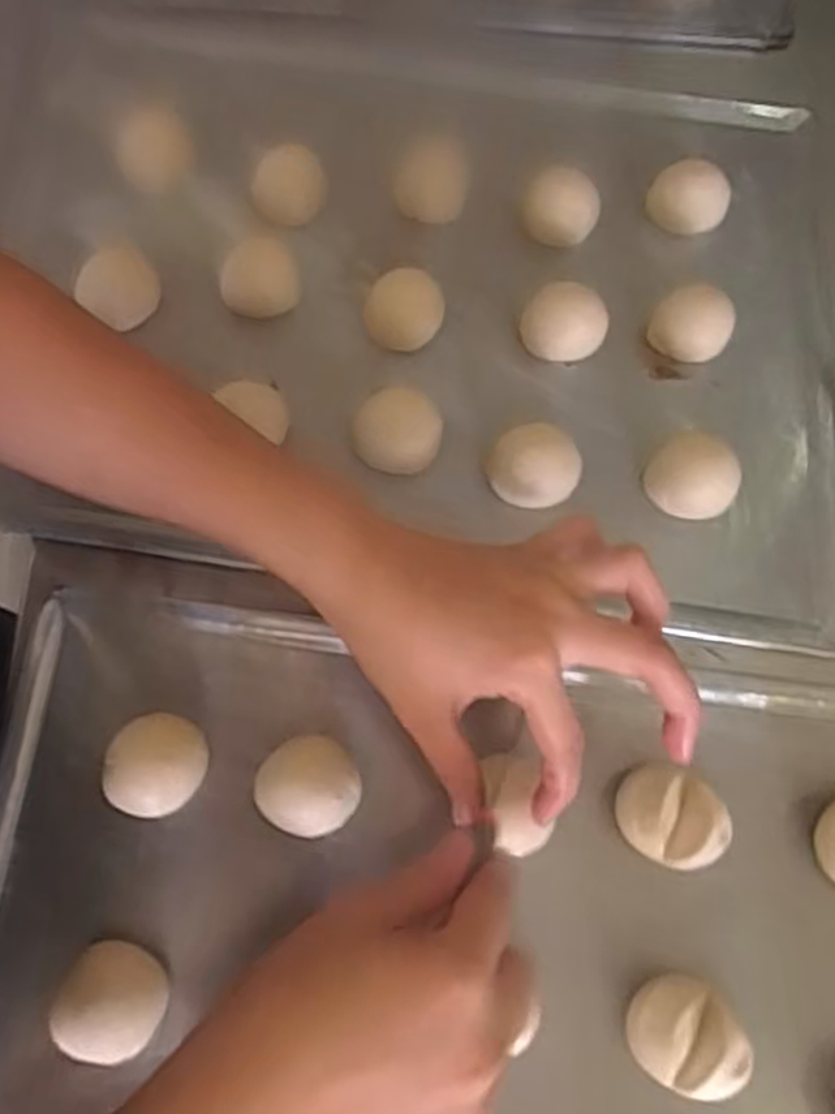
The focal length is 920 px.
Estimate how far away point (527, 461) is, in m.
0.430
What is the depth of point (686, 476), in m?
0.429
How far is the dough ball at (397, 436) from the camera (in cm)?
45.5
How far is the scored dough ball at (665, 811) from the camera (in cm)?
39.2
